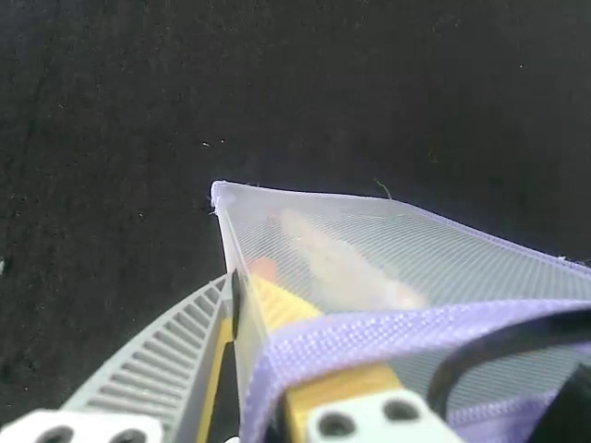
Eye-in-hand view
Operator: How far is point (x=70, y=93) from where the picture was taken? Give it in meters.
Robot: roughly 0.245 meters
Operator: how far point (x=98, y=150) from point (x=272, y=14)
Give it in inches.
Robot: roughly 5.3 inches
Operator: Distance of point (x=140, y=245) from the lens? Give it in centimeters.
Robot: roughly 26.0 centimeters
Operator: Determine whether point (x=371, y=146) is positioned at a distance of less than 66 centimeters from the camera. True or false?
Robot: true
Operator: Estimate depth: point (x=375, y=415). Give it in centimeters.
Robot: roughly 7.4 centimeters
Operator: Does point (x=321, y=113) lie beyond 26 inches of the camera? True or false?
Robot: false
